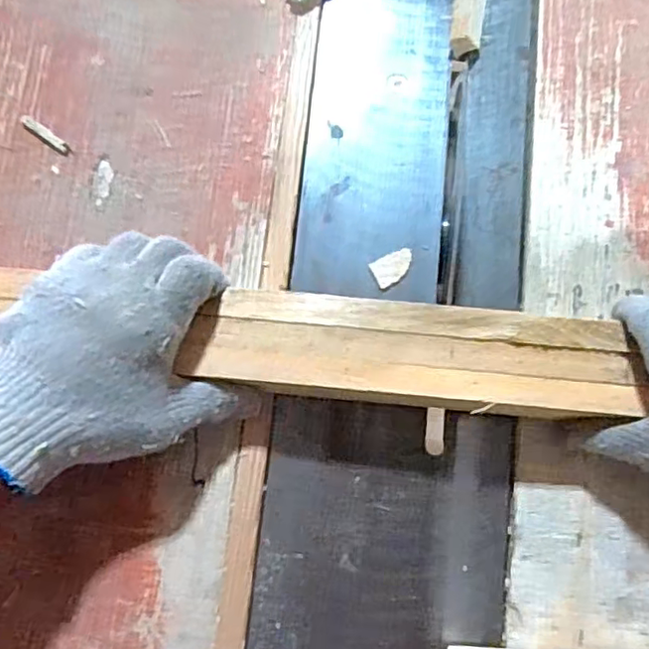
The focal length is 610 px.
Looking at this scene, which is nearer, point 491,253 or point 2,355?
point 2,355

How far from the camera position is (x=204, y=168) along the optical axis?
430 mm

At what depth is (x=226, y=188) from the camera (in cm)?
42.6

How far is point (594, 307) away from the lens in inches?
15.07

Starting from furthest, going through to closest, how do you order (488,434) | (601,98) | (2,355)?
(601,98) → (488,434) → (2,355)

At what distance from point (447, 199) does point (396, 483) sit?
0.19 metres

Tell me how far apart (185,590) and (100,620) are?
0.05 m

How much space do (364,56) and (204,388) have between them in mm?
266

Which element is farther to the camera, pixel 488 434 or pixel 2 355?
pixel 488 434

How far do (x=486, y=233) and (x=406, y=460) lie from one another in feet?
0.53

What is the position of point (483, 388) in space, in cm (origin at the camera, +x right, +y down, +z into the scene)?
(9.1, 3.6, 33.7)

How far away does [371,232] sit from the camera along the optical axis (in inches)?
16.15

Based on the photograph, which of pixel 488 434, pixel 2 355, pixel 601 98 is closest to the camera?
pixel 2 355

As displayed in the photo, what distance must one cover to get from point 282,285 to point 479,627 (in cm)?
24.6

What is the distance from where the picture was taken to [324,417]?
375 millimetres

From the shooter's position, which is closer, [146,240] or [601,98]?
[146,240]

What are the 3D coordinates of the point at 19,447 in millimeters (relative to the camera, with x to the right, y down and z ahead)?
(-150, 61, 309)

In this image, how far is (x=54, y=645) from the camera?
1.162 ft

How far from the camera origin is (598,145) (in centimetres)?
41.5

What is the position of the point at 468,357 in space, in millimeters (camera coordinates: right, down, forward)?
(83, 19, 341)

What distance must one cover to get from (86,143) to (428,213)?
239 mm

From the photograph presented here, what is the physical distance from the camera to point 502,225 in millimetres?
408

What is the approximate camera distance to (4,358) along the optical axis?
0.33 m
